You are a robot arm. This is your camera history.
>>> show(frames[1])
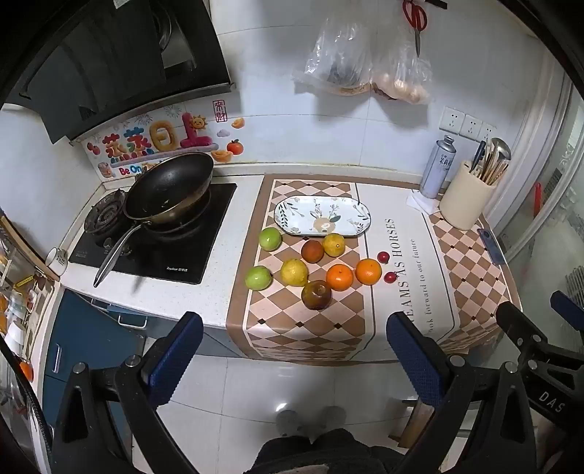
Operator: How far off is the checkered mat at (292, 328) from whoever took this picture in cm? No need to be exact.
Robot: 46cm.
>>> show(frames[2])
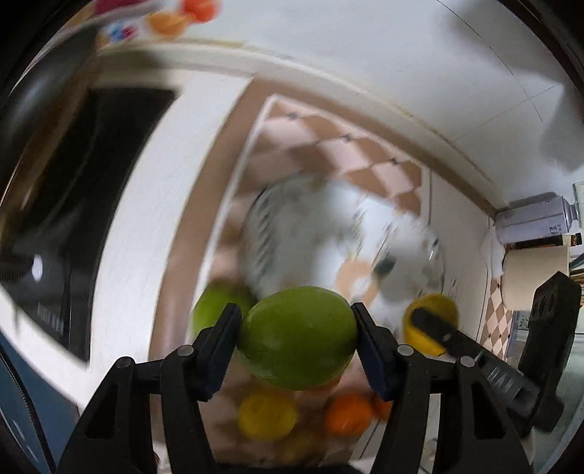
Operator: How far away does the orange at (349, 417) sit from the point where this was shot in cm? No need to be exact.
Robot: 20cm.
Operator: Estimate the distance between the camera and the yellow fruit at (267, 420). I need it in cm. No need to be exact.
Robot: 17cm.
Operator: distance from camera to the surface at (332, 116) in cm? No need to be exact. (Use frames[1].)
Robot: 61cm.
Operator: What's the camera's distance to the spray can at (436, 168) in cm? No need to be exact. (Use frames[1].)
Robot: 61cm.
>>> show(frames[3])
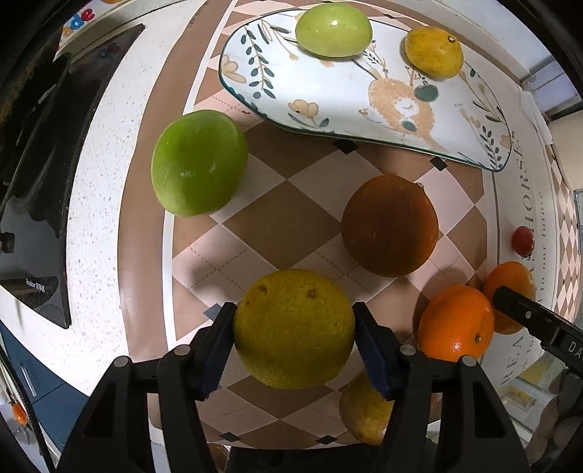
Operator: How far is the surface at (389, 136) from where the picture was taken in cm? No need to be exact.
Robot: 12cm.
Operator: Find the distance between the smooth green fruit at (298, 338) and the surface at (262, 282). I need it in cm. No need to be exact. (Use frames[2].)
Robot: 15cm.
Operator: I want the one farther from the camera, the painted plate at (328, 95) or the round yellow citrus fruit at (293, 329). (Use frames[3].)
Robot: The painted plate.
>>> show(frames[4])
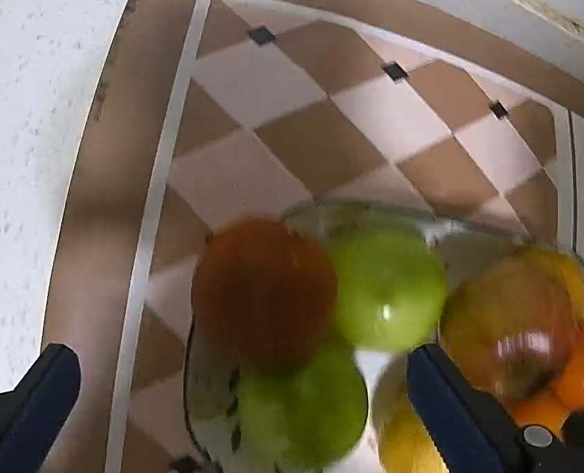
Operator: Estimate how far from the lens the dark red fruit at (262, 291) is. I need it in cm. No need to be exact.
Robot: 13cm.
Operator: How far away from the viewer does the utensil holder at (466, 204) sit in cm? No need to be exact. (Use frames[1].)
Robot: 54cm.
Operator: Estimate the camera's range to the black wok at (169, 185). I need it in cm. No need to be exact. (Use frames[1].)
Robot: 66cm.
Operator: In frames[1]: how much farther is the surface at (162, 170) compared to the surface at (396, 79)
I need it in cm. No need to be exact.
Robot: 25cm.
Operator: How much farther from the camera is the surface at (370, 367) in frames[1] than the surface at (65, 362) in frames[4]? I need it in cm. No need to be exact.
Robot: 95cm.
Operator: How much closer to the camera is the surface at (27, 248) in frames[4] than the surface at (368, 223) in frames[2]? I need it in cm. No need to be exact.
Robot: 8cm.
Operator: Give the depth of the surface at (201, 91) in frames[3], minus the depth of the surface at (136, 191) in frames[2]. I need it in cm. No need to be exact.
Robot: -7cm.
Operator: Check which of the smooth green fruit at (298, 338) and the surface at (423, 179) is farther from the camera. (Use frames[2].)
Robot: The surface at (423, 179).
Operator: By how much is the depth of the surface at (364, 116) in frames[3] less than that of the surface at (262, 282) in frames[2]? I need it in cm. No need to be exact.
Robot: 8cm.
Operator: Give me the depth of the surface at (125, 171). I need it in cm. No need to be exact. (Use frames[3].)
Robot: 14cm.
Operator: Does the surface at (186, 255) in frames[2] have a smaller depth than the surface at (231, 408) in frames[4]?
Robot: No.
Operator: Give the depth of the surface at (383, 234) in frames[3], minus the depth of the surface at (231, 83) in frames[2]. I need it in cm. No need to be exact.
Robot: -15cm.
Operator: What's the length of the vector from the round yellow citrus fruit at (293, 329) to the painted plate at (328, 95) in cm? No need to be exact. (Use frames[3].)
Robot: 16cm.
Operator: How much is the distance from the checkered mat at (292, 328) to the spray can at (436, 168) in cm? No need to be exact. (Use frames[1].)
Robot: 68cm.
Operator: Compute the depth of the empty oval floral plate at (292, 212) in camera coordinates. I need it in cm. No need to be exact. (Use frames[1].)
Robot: 66cm.
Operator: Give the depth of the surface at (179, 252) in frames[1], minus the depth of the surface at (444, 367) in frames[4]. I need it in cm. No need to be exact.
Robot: 48cm.
